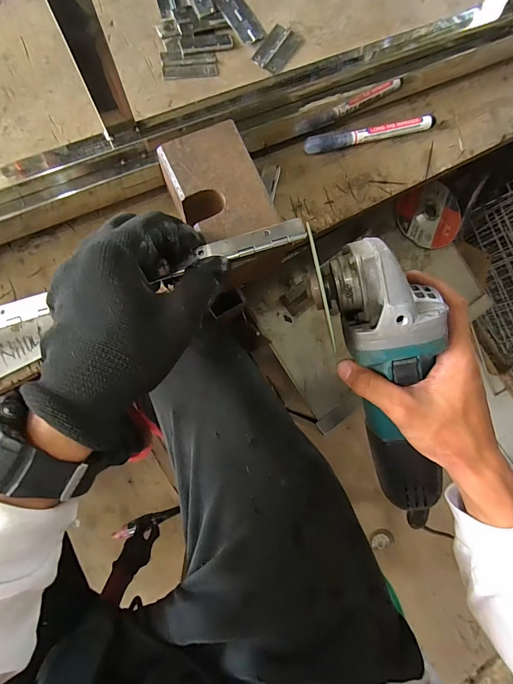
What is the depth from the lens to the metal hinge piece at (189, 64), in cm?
32.8
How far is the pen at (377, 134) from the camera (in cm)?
33.6
